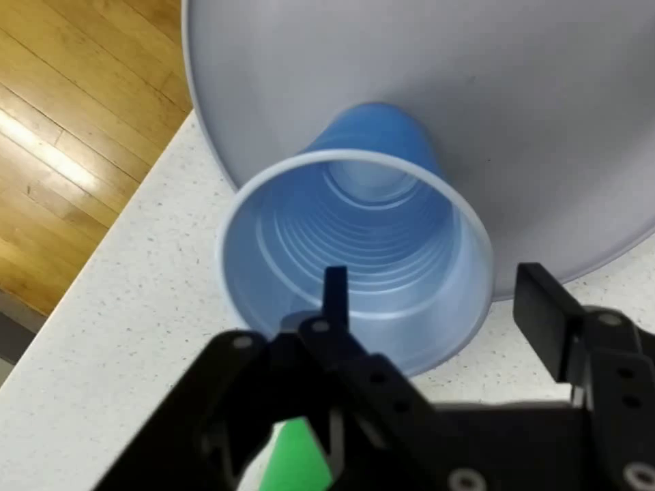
[request] Which of the point at 565,179 and the point at 145,232 is at the greater distance from the camera?
[reply] The point at 145,232.
[request] Which of the point at 113,277 and the point at 482,190 is at the greater distance from the camera?
[reply] The point at 113,277.
[request] Which of the point at 492,119 and the point at 428,316 is at the greater distance from the camera?
[reply] The point at 492,119.
